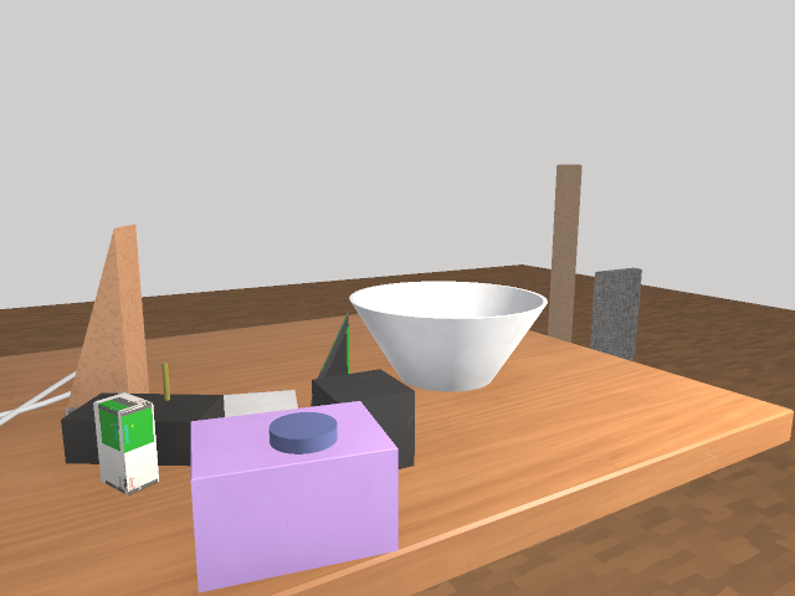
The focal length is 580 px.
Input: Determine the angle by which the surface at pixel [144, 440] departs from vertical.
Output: 0°.
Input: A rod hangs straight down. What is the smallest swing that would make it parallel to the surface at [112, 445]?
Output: 0°.
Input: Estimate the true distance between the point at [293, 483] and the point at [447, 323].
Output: 23.0 centimeters.
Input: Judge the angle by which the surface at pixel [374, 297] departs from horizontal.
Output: 59°.
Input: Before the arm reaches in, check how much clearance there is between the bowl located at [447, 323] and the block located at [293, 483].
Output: 13.7 centimeters.
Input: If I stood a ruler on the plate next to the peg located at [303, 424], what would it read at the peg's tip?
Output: 0.8 centimeters.
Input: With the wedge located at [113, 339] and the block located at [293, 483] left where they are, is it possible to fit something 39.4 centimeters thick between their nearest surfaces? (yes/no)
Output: No.
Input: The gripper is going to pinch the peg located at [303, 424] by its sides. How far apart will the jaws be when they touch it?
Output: 3.5 centimeters.
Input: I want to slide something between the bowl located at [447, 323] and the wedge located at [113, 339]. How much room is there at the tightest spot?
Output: 18.4 centimeters.
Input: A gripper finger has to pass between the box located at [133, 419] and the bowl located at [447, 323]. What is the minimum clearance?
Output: 20.0 centimeters.
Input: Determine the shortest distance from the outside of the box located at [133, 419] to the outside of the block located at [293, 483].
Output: 5.1 centimeters.
